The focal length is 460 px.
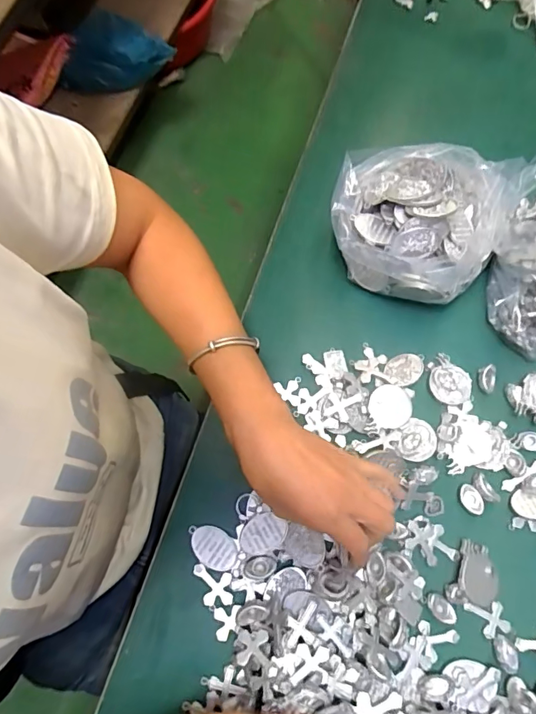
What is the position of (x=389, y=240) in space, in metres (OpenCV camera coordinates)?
(0.106, -0.103, 0.413)

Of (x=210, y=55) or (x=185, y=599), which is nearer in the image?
(x=185, y=599)

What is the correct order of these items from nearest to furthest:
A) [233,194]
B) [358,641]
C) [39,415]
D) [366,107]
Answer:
1. [39,415]
2. [358,641]
3. [366,107]
4. [233,194]

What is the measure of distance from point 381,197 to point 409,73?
0.241 meters

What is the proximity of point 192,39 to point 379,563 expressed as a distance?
5.163 feet

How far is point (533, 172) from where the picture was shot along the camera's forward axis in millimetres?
445

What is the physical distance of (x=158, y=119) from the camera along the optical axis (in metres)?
1.372

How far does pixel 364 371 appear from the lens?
0.430 m

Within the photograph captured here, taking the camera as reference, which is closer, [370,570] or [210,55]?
[370,570]

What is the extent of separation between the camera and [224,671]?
359mm

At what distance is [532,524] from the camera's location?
0.400 metres

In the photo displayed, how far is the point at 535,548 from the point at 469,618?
8.2 cm

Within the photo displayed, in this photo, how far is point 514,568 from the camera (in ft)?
1.284

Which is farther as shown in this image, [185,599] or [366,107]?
[366,107]

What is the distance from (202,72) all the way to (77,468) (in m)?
1.485

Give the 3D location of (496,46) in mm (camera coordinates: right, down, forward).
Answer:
(264, -358, 549)

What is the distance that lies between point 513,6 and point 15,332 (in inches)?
26.53

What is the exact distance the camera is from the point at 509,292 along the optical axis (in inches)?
17.07

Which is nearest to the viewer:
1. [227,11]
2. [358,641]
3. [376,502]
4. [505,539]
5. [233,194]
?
[376,502]

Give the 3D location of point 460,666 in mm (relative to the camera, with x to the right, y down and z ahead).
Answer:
(150, 241, 361)

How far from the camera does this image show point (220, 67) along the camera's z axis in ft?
4.719

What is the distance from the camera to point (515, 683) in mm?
361

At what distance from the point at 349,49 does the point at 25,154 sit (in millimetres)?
436
